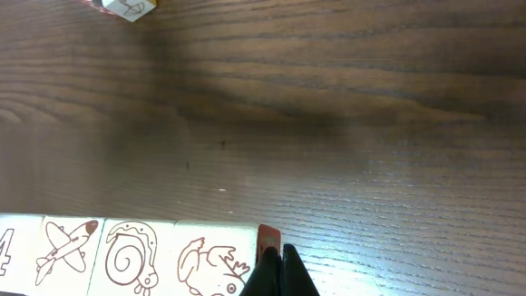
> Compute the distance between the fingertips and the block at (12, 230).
I'd put it at 4.0 inches.
